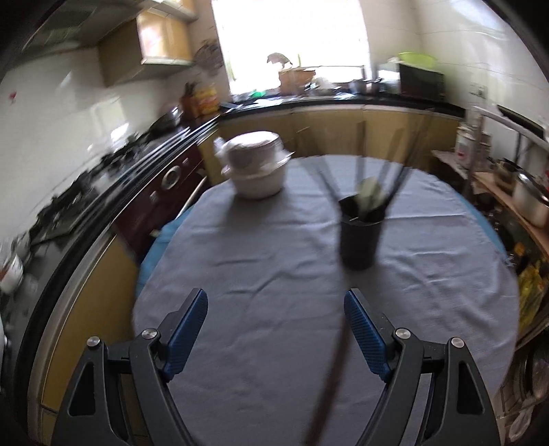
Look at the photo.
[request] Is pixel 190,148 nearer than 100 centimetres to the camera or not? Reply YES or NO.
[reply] YES
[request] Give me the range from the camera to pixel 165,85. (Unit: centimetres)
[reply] 127.6 centimetres
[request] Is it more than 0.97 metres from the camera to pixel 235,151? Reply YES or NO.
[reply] NO
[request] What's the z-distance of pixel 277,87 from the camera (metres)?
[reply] 1.400 metres
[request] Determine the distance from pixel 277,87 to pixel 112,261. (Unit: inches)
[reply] 65.7 inches
